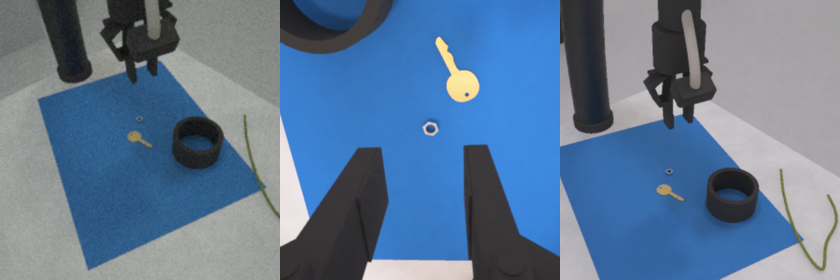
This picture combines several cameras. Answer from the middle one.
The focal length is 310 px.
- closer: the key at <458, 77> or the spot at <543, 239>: the key at <458, 77>
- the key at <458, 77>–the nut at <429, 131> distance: 5.7 centimetres
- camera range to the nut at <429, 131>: 28.3 centimetres
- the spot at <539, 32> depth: 23.7 centimetres
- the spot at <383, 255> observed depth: 37.0 centimetres
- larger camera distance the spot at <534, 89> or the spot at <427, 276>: the spot at <427, 276>
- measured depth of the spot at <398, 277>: 38.9 centimetres
